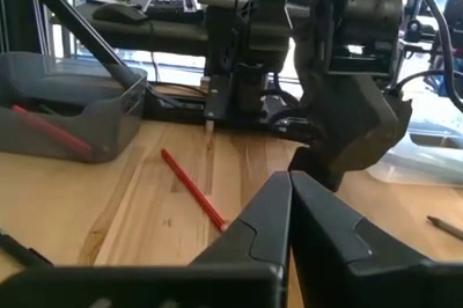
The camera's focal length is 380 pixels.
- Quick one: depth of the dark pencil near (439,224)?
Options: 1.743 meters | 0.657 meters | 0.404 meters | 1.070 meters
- 0.404 meters
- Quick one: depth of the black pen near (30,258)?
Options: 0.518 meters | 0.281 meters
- 0.281 meters
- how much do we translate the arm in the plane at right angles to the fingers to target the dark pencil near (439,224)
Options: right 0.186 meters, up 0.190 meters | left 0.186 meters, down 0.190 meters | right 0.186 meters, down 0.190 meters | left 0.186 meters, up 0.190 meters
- right 0.186 meters, down 0.190 meters
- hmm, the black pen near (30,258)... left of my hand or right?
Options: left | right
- left
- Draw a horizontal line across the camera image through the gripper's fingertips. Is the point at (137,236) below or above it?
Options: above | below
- below
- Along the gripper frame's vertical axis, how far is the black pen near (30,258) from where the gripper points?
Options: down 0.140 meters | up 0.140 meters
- down 0.140 meters
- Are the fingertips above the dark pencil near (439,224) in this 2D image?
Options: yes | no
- yes
